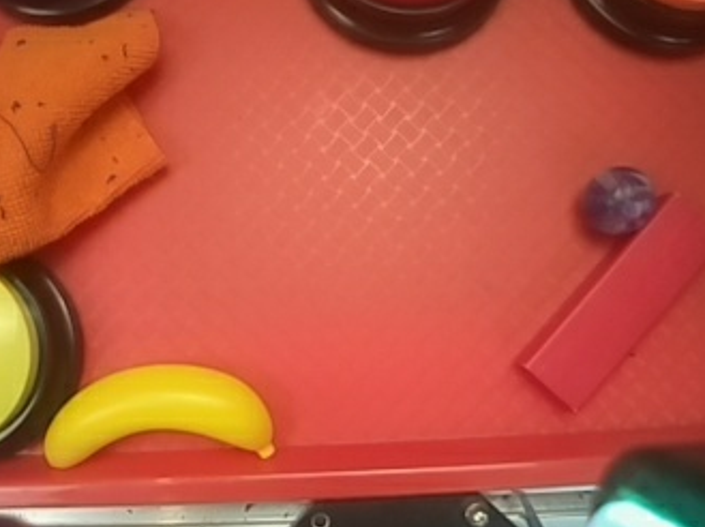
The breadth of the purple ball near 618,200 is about 2.9 cm.
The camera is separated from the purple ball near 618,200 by 25.9 cm.
